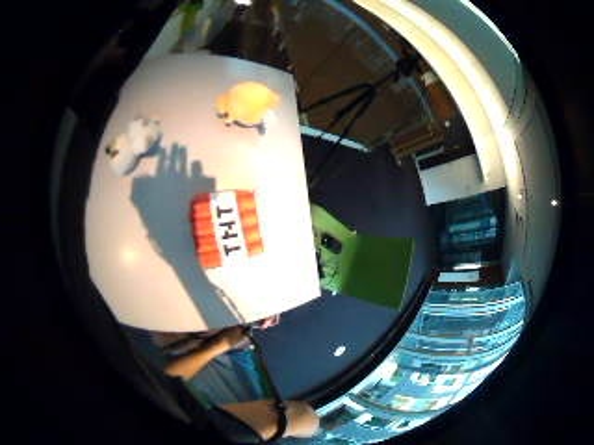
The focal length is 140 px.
farther from camera: the spot at (318, 201) than the spot at (385, 197)?
Options: Yes | No
No
The spot at (361, 217) or the spot at (180, 264): which one is nearer the camera?
Options: the spot at (180, 264) | the spot at (361, 217)
the spot at (180, 264)
What's the depth of the spot at (299, 214) in this frame?
Options: 0.08m | 0.17m | 0.37m
0.37m
